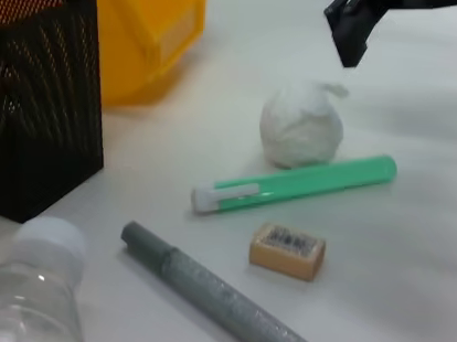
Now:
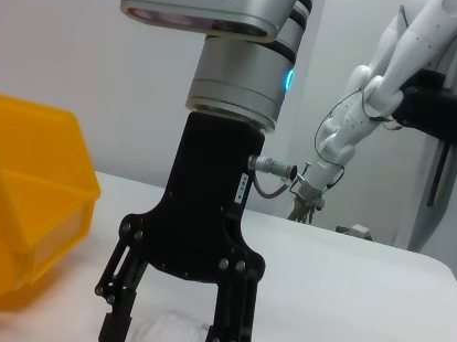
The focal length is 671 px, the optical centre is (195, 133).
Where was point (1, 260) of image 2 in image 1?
[130, 57]
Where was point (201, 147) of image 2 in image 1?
moved
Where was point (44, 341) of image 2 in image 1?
[182, 126]
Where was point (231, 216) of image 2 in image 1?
moved
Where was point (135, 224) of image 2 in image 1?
moved
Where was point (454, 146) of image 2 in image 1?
out of view
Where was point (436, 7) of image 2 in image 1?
out of view
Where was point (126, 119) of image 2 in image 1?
out of view
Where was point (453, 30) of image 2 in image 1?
out of view
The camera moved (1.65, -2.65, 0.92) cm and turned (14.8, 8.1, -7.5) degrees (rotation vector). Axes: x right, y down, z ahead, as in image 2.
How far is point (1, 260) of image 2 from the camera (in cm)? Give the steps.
In image 1: (130, 57)
Lens distortion: small
With the camera's turn undone = (130, 57) rotated by (-14.8, -8.1, 7.5) degrees = (31, 217)
Disparity in y = 217 - 260 = -43 px
Pixels from centre = 217 - 133 = 84 px
Depth = (focal length · move down - pixels from centre · move ahead) / disparity = (671 · (-2.65) - 84 · 0.92) / (-43) = (-1778.15 - 77.28) / (-43) = -1855.43 / (-43) = 43.1 cm
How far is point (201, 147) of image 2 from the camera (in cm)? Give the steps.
In image 1: it moved, so can't triangulate
Estimated depth ≈ 39.6 cm
